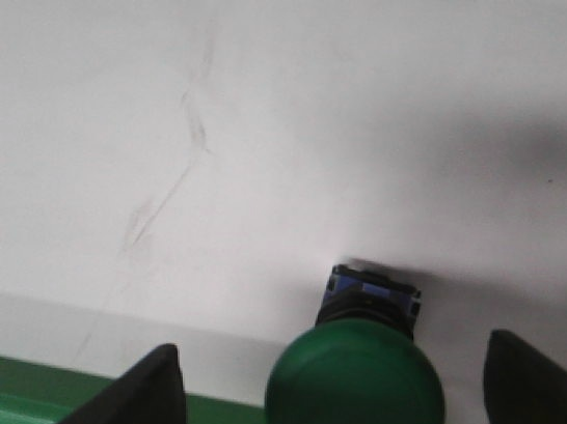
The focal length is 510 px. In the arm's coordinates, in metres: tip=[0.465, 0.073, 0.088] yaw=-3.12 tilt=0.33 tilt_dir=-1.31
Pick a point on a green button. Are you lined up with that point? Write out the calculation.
Green button: pixel (356, 406)
Where the gripper would land: (342, 376)
Gap right in the image ~ 0.003 m
Gap up in the image ~ -0.004 m
Image right, in the arm's axes = (cos(yaw), sin(yaw)) = (cos(-3.12), sin(-3.12)) = (-1.000, -0.022)
Image up, in the arm's axes = (-sin(yaw), cos(yaw)) = (0.022, -1.000)
Move = gap right * image right + gap up * image up = 0.003 * (-1.000, -0.022) + (-0.004) * (0.022, -1.000) = (-0.003, 0.004) m
New position = tip + move = (0.465, 0.073) + (-0.003, 0.004) = (0.462, 0.077) m
Distance to move = sqrt((-0.003)**2 + 0.004**2) = 0.005 m
Lined up (within 0.02 m)? 0.005 < 0.02, so yes
